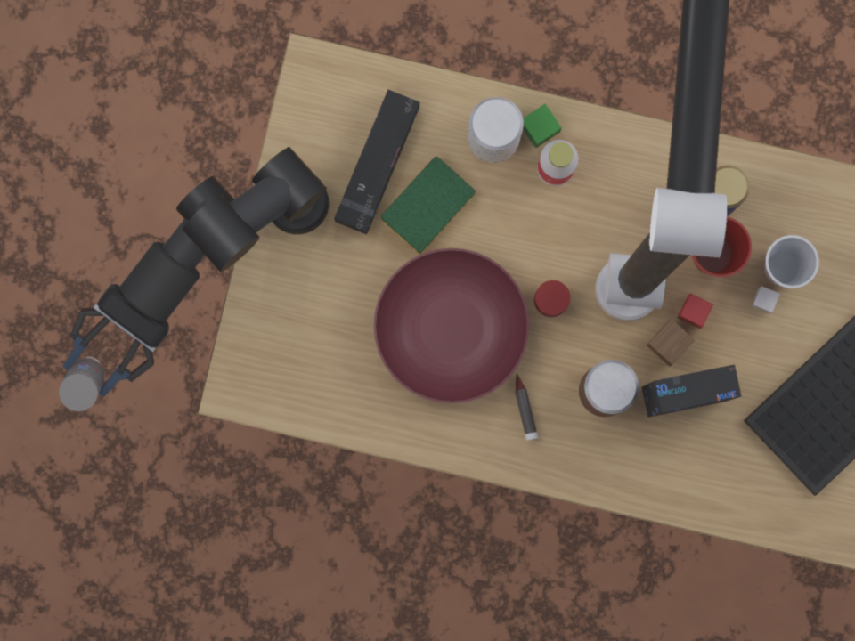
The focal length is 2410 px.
the block located at (x=670, y=343) camera depth:
301 cm.
depth of the cube located at (x=765, y=300):
303 cm.
true distance the block located at (x=670, y=343) to the cube located at (x=765, y=300):
13 cm.
point-to-point distance the spot at (x=537, y=189)–the bowl located at (x=451, y=325):
21 cm.
the spot at (x=612, y=401) z distance from camera:
293 cm.
closer to camera (the bowl located at (x=451, y=325) vs the spot at (x=787, y=563)):
The bowl located at (x=451, y=325).
the spot at (x=788, y=395) camera depth:
303 cm.
the spot at (x=842, y=141) distance from viewpoint:
400 cm.
